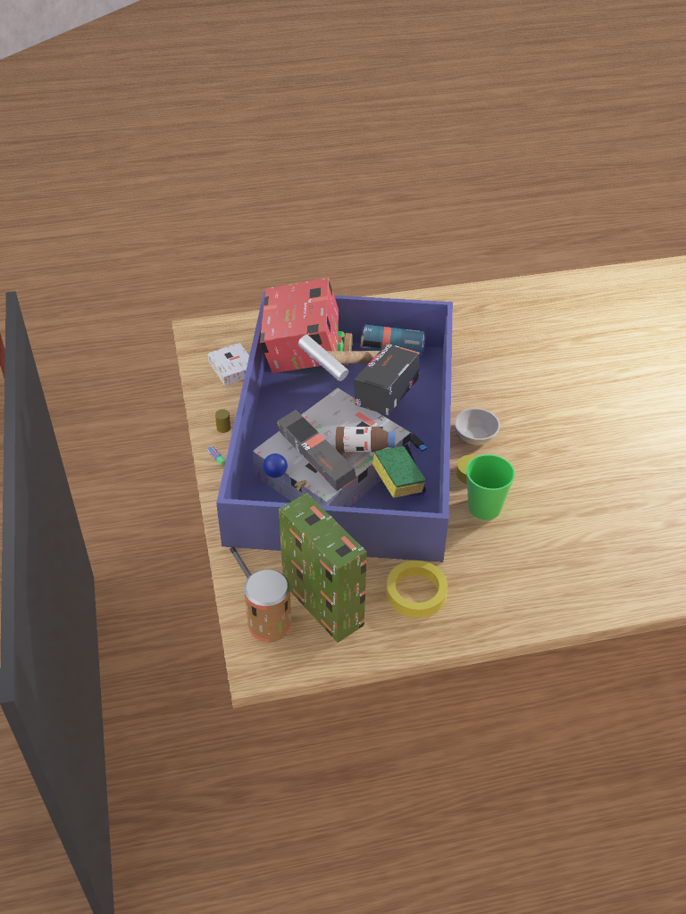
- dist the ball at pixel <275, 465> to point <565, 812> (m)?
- 1.19 m
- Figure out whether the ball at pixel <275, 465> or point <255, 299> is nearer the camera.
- the ball at pixel <275, 465>
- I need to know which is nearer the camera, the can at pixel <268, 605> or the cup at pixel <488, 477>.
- the can
